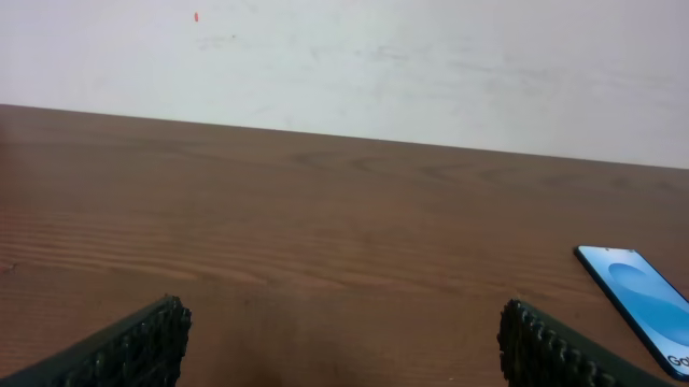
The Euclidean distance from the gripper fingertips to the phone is 15.1 in.
